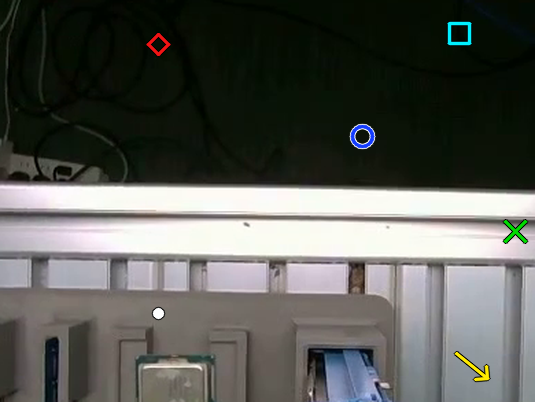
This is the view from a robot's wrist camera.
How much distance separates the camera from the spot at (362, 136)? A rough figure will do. 1113 mm.
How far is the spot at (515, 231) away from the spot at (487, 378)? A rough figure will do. 76 mm.
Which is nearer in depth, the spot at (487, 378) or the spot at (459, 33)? The spot at (487, 378).
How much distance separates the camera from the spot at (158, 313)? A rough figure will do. 267 mm.
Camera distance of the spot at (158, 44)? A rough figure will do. 1162 mm.
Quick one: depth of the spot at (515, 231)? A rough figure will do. 266 mm.
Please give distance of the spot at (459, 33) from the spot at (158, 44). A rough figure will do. 615 mm.
